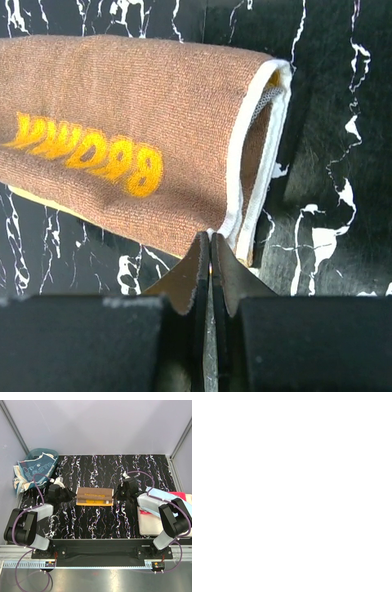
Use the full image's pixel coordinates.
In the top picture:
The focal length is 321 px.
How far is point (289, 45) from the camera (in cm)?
16.7
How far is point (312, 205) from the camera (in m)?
0.175
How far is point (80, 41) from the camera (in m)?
0.205
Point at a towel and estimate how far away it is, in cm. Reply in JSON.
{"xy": [113, 122], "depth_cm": 19.6}
